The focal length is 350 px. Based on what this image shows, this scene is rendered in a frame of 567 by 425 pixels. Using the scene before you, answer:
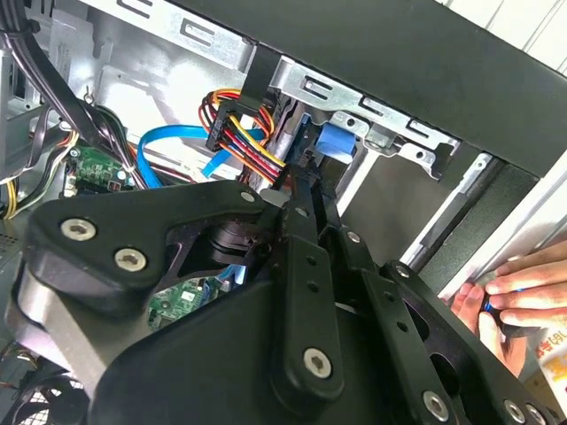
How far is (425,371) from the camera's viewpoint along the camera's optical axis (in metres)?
0.072

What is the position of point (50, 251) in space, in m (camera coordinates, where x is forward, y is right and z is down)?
(0.063, -0.042, 0.007)

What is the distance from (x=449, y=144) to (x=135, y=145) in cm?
25.5

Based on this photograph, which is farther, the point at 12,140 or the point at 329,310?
the point at 12,140

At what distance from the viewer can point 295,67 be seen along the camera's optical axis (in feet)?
0.423

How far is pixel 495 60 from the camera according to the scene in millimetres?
125

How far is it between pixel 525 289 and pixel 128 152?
0.394 m

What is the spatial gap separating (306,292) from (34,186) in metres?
0.342

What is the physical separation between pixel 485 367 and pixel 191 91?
0.281 metres

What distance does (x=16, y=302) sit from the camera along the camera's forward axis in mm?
73

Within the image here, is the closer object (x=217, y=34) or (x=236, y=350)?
(x=236, y=350)

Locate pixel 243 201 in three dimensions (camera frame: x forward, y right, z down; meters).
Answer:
(0.111, -0.012, -0.003)

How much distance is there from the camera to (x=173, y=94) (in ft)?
0.972

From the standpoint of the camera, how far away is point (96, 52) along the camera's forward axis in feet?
0.739

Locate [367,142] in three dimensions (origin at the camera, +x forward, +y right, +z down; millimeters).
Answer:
(158, 38, -31)

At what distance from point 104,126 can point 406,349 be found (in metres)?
0.222

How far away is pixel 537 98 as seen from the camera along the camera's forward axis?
0.432ft

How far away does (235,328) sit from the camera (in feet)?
0.232

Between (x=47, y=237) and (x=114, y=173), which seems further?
(x=114, y=173)

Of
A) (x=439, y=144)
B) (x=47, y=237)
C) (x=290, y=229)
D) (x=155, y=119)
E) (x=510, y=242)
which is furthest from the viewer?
(x=510, y=242)

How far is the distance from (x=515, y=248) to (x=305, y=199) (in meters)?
0.358

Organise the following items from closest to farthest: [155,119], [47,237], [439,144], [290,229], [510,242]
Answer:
1. [47,237]
2. [290,229]
3. [439,144]
4. [155,119]
5. [510,242]

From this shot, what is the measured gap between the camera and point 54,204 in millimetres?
72
